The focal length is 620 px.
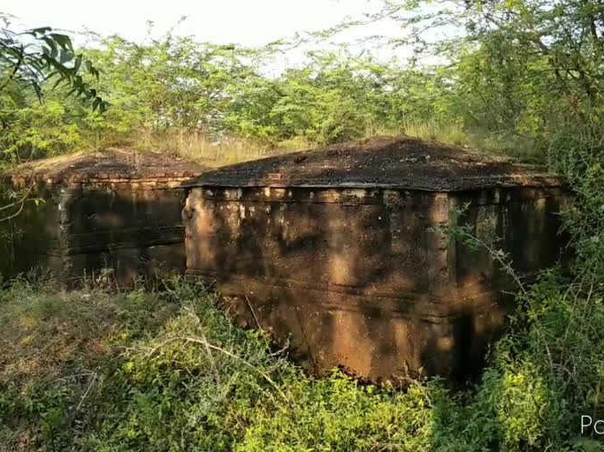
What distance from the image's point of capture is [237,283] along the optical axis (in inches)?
235

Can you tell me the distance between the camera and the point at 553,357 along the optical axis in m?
4.18

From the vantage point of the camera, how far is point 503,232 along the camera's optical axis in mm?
5078

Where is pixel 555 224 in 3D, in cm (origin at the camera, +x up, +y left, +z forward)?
(1, -235, 577)

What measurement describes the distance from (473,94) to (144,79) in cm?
565

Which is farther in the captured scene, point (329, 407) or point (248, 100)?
point (248, 100)

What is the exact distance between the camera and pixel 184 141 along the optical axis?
949 cm

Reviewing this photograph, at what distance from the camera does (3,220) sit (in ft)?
27.1

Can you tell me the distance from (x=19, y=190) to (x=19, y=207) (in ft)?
0.76

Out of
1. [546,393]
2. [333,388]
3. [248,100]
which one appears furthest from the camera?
[248,100]

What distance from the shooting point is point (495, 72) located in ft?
24.3

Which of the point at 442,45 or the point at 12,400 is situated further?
the point at 442,45

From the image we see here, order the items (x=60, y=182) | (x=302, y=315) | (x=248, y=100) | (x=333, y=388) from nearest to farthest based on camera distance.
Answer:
(x=333, y=388), (x=302, y=315), (x=60, y=182), (x=248, y=100)

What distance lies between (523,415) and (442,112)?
5.82m

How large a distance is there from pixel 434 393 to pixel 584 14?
4.22 metres

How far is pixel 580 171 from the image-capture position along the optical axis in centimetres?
581

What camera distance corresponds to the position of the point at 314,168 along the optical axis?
5.66 meters

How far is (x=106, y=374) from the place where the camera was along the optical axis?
468 centimetres

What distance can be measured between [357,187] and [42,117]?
642 cm

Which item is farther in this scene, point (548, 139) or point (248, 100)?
point (248, 100)

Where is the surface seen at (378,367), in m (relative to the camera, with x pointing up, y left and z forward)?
(-1.12, -0.60, 4.94)

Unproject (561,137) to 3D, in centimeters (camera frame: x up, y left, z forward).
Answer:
(84, -246, 591)

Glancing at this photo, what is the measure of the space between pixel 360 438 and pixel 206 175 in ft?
10.9
